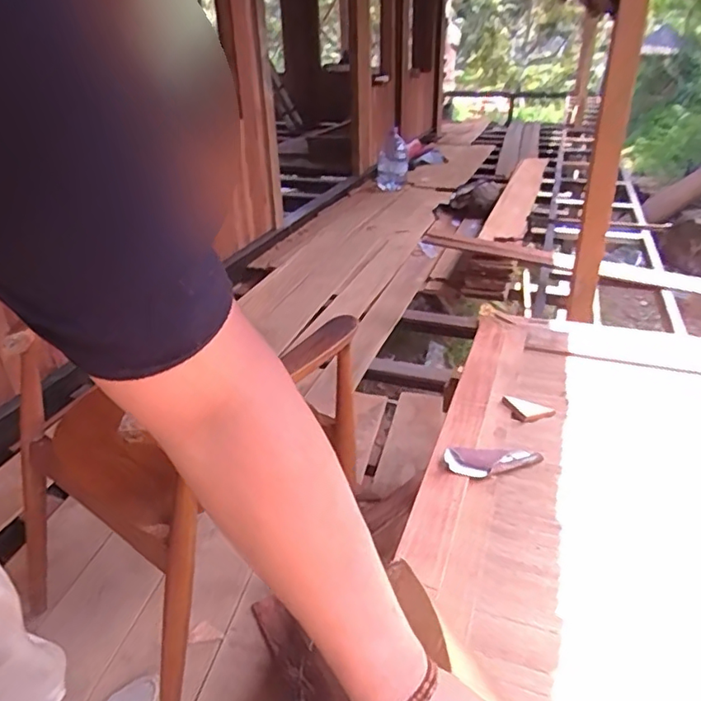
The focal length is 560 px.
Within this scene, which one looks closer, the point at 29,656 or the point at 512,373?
the point at 29,656

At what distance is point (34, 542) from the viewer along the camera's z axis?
1093 mm

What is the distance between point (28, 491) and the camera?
109.3 cm

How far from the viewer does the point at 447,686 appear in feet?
1.247

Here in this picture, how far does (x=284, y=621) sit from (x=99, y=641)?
43.5 centimetres

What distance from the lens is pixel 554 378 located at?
1104 mm

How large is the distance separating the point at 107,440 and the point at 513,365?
31.65 inches

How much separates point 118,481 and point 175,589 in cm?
22.8

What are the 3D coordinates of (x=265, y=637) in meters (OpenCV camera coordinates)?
(-0.176, 0.596, 1.155)

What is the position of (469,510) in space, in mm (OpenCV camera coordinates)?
(175, 234, 815)

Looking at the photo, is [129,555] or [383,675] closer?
[383,675]

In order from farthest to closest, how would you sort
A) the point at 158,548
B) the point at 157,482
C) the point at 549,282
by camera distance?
the point at 549,282 → the point at 157,482 → the point at 158,548

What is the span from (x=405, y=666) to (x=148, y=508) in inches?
26.72

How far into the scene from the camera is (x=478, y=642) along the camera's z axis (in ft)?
2.074

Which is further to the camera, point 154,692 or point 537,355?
point 537,355

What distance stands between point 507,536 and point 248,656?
67.1cm

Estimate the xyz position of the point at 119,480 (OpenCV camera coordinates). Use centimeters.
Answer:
(-40.5, 22.8, 97.7)

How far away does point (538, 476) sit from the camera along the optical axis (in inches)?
34.10

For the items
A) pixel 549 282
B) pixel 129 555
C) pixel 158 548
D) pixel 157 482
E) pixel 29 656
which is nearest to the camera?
pixel 29 656

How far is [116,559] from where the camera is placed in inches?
54.06

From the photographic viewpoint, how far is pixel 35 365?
108.4 cm

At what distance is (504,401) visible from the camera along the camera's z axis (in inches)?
40.20

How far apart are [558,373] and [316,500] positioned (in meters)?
0.921
